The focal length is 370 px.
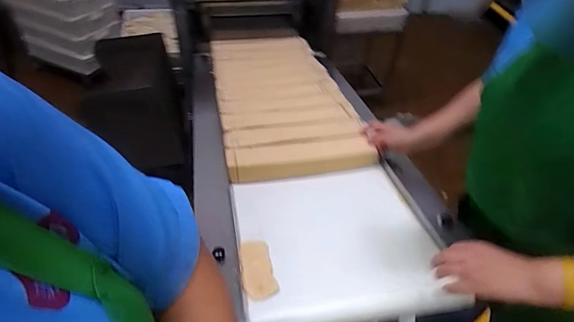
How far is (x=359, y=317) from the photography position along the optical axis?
639 mm

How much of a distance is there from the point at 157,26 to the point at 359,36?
138.0 centimetres

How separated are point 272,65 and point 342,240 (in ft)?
2.260

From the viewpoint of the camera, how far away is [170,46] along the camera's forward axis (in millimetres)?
2401

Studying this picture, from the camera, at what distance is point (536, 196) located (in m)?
0.655

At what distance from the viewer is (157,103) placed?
69.40 inches

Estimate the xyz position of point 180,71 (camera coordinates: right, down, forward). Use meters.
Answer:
(-0.635, -0.535, 2.191)

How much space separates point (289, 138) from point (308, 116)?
0.421ft

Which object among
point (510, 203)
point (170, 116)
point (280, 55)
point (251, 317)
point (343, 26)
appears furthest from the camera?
point (343, 26)

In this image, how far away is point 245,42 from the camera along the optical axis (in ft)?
4.989

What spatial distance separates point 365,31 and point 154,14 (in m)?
1.428

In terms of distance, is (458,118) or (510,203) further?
(458,118)

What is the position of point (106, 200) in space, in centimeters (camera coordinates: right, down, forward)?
(-12.7, 2.8, 25.9)

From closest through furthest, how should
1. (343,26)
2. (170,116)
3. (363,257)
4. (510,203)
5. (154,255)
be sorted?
(154,255)
(510,203)
(363,257)
(170,116)
(343,26)

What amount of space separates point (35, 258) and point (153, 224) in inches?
3.59

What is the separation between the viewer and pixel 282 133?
3.215ft

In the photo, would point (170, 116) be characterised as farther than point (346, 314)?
Yes

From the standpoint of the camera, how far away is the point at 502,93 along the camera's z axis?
0.719 metres

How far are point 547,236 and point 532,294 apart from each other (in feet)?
0.559

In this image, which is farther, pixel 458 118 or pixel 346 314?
pixel 458 118

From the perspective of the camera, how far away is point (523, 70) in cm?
67.5

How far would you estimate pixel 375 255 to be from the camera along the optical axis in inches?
33.18

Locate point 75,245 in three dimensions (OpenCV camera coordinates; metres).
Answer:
(-0.134, 0.054, 0.234)
